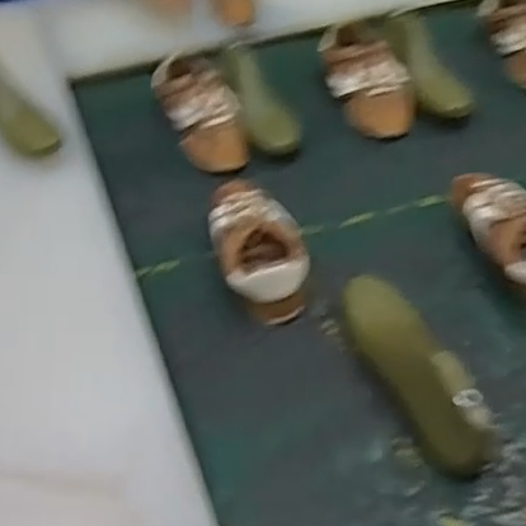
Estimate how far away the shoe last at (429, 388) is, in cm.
70.0
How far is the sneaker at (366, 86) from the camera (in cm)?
104.2
